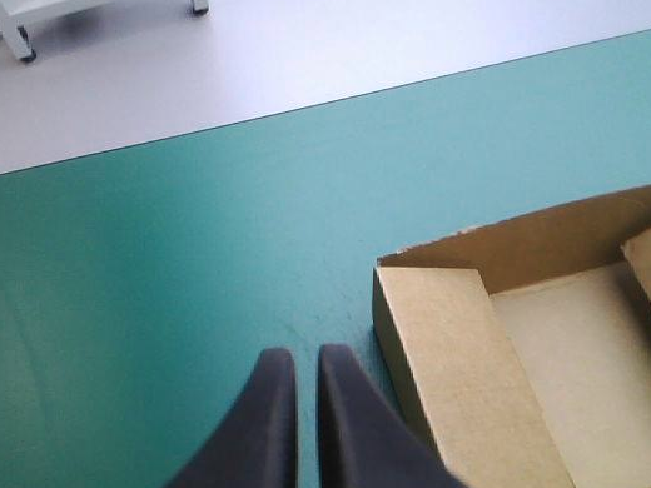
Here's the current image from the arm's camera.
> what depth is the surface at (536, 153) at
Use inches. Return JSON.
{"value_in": 24.7}
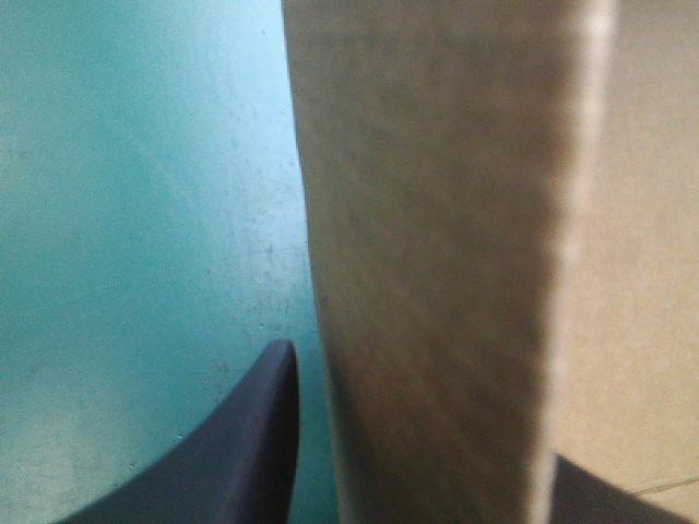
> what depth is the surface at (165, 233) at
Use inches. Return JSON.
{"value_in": 13.1}
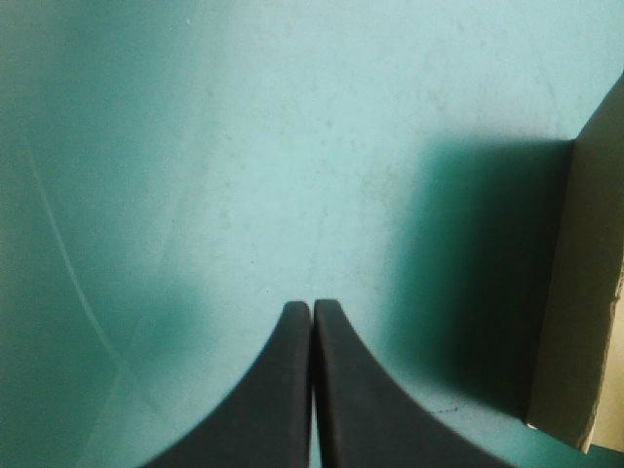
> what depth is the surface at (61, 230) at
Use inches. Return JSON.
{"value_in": 8.0}
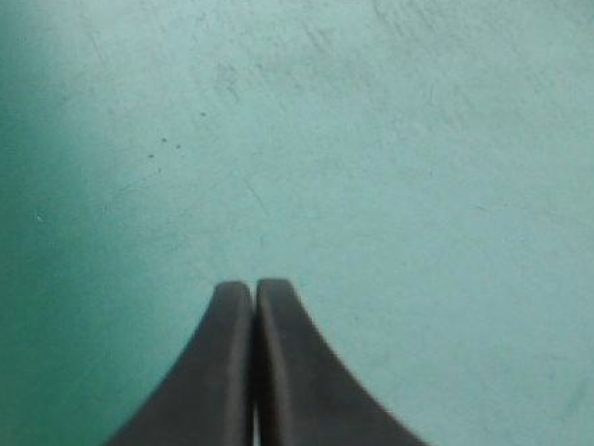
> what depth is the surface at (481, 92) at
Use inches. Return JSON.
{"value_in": 15.4}
